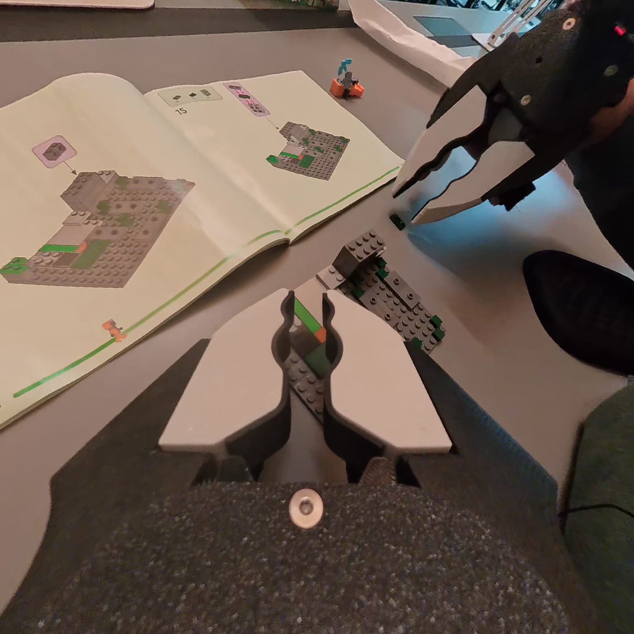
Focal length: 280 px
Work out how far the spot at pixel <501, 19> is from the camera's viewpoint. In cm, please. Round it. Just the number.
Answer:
109
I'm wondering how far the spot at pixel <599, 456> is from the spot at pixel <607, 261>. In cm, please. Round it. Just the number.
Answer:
31
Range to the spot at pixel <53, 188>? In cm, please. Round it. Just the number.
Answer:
16
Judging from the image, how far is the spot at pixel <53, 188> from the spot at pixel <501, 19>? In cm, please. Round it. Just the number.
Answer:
166
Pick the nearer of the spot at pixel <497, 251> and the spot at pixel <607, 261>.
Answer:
spot at pixel <497, 251>
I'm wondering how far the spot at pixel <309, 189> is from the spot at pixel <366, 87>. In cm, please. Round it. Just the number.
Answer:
24
